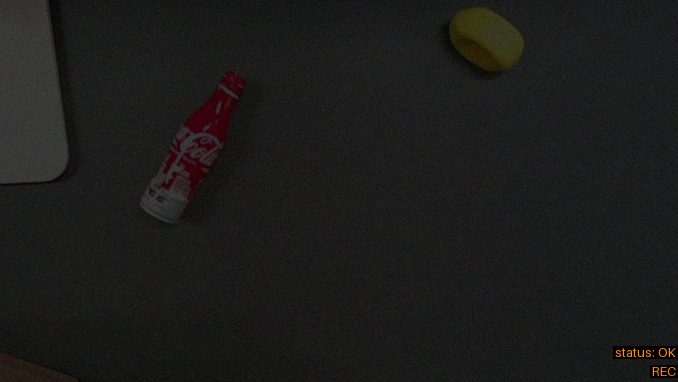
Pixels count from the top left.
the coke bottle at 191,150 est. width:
5.1cm
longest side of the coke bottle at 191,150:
19.1cm
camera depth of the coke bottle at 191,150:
52.2cm
